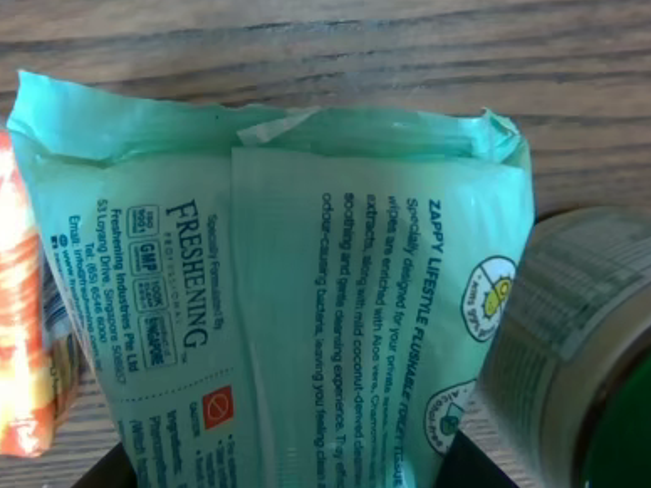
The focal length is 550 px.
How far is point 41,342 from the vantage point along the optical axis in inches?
4.53

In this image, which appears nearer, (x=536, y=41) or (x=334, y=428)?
(x=334, y=428)

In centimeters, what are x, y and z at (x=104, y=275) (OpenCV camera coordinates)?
(-2.9, 0.4, 6.9)

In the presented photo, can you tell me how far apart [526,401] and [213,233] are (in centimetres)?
7.0

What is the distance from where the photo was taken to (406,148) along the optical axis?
0.250 feet

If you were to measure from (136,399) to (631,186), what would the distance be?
0.430 feet

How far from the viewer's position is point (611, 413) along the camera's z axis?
0.085m

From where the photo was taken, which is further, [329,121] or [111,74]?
[111,74]

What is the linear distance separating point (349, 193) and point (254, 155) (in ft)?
0.044

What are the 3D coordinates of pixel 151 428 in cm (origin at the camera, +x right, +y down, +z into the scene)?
(-2.4, 2.5, 7.2)

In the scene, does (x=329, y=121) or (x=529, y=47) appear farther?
(x=529, y=47)

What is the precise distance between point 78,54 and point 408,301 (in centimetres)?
9.8

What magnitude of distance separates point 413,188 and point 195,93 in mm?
74

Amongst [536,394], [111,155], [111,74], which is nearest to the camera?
[111,155]

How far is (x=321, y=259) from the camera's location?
2.84 inches

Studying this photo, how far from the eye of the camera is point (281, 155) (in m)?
0.071

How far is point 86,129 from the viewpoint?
0.072 meters

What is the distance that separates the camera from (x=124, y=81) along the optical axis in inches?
4.92

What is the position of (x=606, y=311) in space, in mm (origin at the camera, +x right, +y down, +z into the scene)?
(48, 12, 96)

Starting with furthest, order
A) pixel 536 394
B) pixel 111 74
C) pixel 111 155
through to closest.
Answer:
1. pixel 111 74
2. pixel 536 394
3. pixel 111 155

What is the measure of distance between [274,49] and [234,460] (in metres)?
0.091

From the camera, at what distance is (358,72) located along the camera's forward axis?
13.0 centimetres

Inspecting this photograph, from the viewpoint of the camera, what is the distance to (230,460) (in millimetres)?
76
